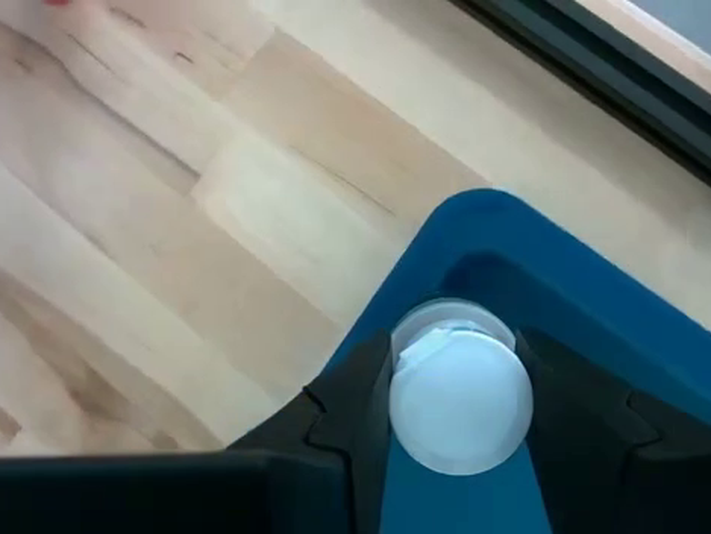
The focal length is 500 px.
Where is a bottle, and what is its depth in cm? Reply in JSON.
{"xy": [461, 398], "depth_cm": 9.3}
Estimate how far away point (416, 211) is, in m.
0.21
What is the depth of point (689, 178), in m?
0.20
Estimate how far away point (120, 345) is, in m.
0.22
